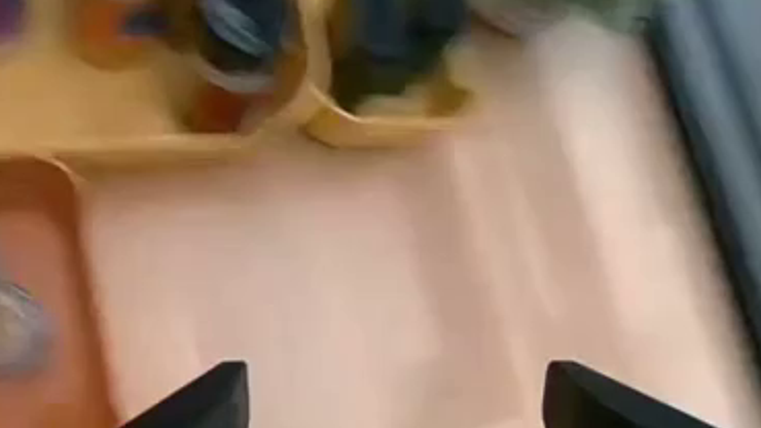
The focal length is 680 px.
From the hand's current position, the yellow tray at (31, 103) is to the left.
